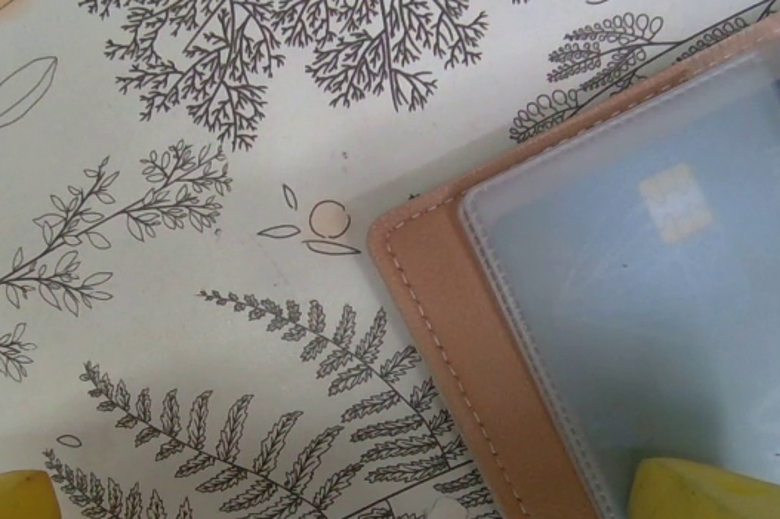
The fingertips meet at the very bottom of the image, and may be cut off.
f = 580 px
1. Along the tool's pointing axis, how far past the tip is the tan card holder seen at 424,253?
About 2.2 centimeters, forward only.
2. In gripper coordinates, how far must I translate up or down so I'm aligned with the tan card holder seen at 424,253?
The gripper's vertical error to the tan card holder seen at 424,253, expressed in its own frame, is 3.3 centimeters up.
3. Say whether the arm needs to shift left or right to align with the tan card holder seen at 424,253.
For the tan card holder seen at 424,253, it's right.
